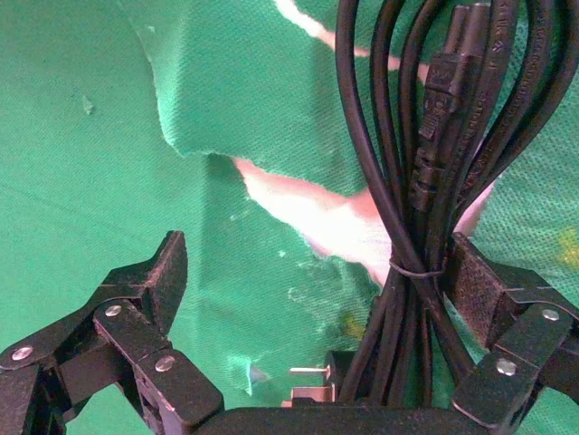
From the lens, the surface at column 479, row 152 is about 131 millimeters away.
The surface at column 346, row 346 lies at roughly 202 millimeters from the camera.
Between the surface at column 226, row 29 and the surface at column 48, row 176, the greater distance from the camera belongs to the surface at column 48, row 176.
The surface at column 498, row 101 has a depth from the camera of 132 millimeters.
Of the pair the surface at column 2, row 160 and the surface at column 364, row 54, the one farther out is the surface at column 2, row 160.
The distance separating the surface at column 226, row 29 and the surface at column 498, row 101 is roughly 105 millimeters.
